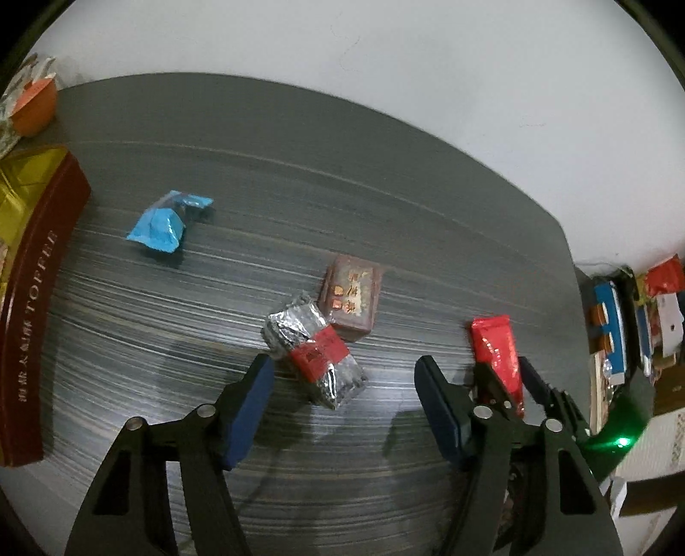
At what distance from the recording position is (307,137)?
8.86 inches

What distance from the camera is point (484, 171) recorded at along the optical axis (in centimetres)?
33.1

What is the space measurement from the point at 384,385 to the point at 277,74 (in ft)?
1.166

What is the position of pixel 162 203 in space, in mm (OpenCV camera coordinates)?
(-116, -54, 135)

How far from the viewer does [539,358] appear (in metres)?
0.241

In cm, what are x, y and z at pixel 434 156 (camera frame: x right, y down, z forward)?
(11.4, -16.4, 28.7)

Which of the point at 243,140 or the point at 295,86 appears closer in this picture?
the point at 243,140

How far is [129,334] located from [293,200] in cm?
15.2

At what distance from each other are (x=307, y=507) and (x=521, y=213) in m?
0.446

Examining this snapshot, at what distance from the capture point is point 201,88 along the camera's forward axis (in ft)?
0.684

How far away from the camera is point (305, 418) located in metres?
0.145

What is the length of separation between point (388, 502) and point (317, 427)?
8.2cm

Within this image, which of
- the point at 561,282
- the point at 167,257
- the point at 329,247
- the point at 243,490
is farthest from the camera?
the point at 561,282

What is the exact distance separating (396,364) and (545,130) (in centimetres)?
40.3

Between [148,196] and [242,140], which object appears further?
[242,140]

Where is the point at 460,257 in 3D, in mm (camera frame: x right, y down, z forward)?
(114, -30, 237)

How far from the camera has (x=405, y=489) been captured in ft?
0.482

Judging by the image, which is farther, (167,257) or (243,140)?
(243,140)

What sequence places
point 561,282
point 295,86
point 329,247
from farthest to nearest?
1. point 561,282
2. point 295,86
3. point 329,247

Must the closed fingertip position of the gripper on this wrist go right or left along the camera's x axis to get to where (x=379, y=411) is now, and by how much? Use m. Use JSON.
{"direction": "right", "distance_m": 0.025}

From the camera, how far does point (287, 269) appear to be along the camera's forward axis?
0.174 metres

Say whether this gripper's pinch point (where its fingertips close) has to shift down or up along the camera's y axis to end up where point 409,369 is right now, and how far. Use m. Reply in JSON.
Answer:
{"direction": "down", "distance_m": 0.023}

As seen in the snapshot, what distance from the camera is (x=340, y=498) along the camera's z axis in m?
0.132

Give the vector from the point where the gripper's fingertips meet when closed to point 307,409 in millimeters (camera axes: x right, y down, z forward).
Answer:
(-21, 39, 17)

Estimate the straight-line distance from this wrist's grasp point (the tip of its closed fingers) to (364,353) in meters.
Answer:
0.046

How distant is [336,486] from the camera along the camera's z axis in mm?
135

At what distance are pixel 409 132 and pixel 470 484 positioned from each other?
0.351 m
